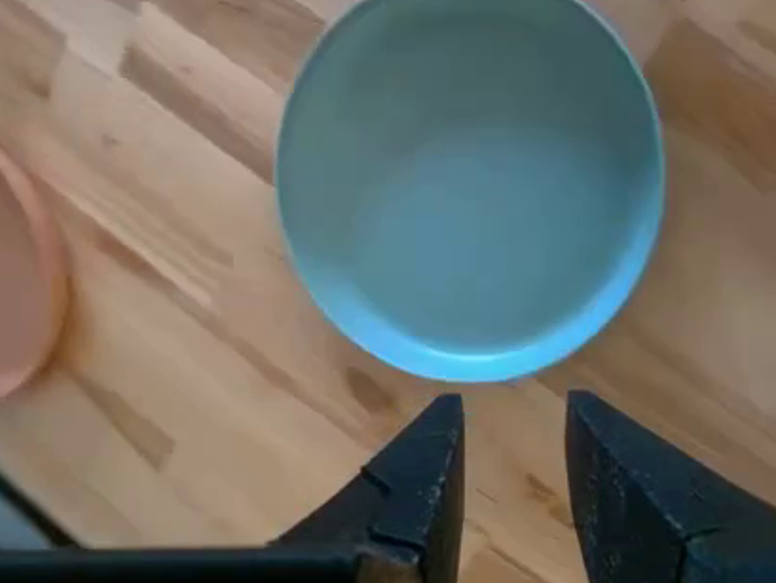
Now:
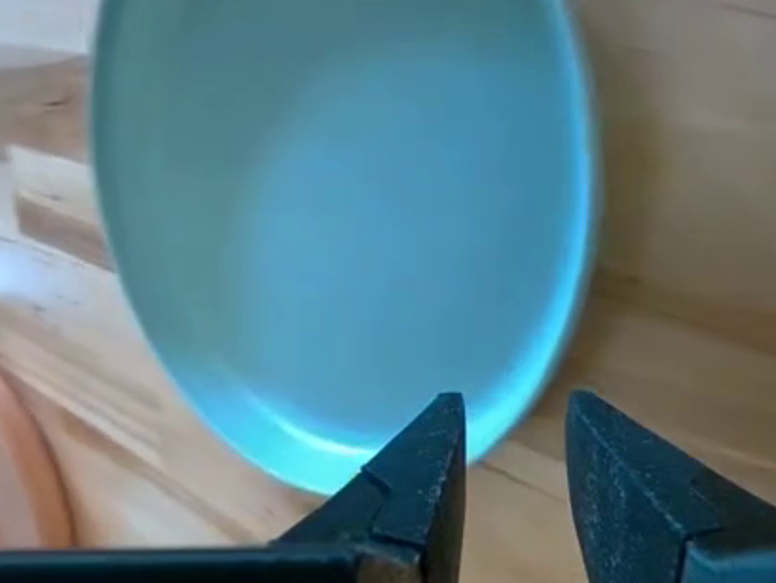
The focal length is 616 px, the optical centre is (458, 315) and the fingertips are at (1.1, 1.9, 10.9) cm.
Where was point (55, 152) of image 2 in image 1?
[206, 39]
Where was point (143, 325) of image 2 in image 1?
[280, 221]
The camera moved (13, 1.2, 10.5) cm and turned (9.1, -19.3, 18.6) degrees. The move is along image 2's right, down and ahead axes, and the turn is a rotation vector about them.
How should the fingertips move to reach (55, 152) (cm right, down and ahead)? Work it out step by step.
In image 1: (206, 39)
Lens distortion: small
With the camera's turn undone = (206, 39) rotated by (-9.1, 19.3, -18.6) degrees = (380, 217)
Shift in x = 380 − 55 = 325 px
Pixels from centre = 380 − 458 = -78 px
Depth = (focal length × move right − pixels from centre × move ahead) / shift = (616 × 13 − (-78) × 10.5) / 325 = (8008 − (-819)) / 325 = 8827 / 325 = 27.2 cm
Right of the camera ≈ -18.0 cm
Down from the camera ≈ -7.3 cm
Offset = (right, down, depth) − fingertips = (-18.0, -7.3, 27.2) − (1.1, 1.9, 10.9) = (-19.1, -9.2, 16.3) cm
Between the fingers? no
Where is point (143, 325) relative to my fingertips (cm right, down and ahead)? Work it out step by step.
In image 1: (280, 221)
Lens distortion: small
With the camera's turn undone = (280, 221) rotated by (-9.1, 19.3, -18.6) degrees = (486, 346)
Shift in x = 486 − 143 = 343 px
Pixels from centre = 486 − 458 = 28 px
Depth = (focal length × move right − pixels from centre × move ahead) / shift = (616 × 13 − 28 × 10.5) / 343 = (8008 − 294) / 343 = 7714 / 343 = 22.5 cm
Right of the camera = (x − centre x) × depth / focal length = (143 − 458) × 22.5 / 616 = -11.5 cm
Down from the camera = (y − centre y) × depth / focal length = (325 − 315) × 22.5 / 616 = 0.4 cm
Offset = (right, down, depth) − fingertips = (-11.5, 0.4, 22.5) − (1.1, 1.9, 10.9) = (-12.6, -1.5, 11.6) cm
Between the fingers? no
